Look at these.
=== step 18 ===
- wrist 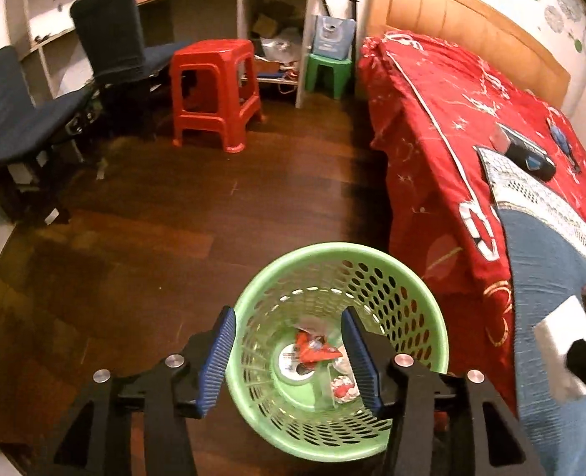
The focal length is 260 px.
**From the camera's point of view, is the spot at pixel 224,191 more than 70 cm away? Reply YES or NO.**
YES

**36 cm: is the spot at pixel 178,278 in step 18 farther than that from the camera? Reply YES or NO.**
YES

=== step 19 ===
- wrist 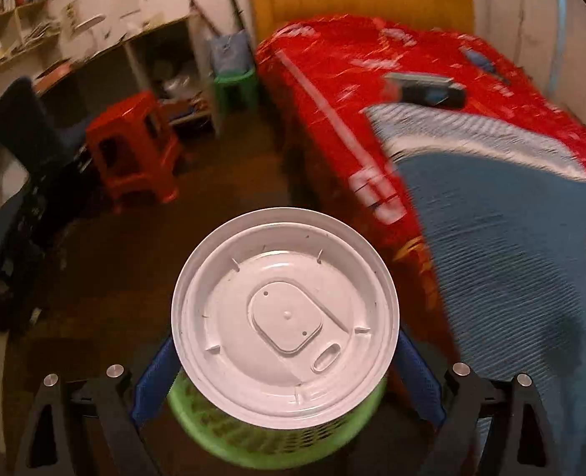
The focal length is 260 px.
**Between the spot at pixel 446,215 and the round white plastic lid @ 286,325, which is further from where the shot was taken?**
That's the spot at pixel 446,215.

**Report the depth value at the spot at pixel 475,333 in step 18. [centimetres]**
The depth is 24.9 cm.

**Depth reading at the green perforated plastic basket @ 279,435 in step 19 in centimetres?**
It's 29.1 cm away.

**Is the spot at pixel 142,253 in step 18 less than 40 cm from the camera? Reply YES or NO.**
NO

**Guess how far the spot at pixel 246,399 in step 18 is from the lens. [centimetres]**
Somewhere near 22.5 cm.

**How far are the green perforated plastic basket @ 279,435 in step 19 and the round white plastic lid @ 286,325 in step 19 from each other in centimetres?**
~31.1 cm

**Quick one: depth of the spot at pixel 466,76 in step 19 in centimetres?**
Estimated at 63.8 cm.

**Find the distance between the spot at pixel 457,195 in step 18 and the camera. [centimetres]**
That's 34.2 cm.

